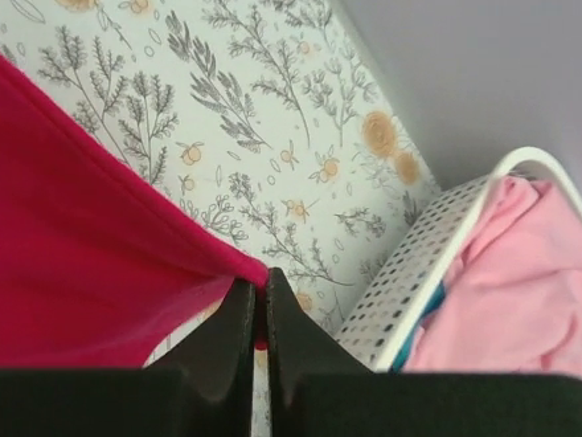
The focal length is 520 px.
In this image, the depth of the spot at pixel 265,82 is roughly 37.2 cm.
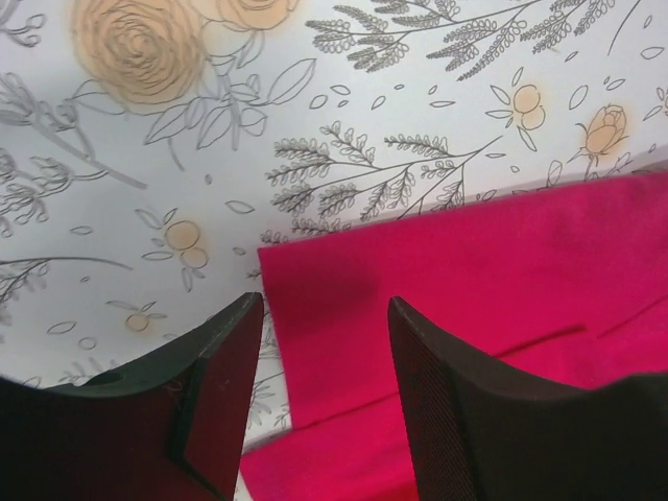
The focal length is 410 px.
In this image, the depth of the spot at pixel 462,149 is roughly 15.6 cm.
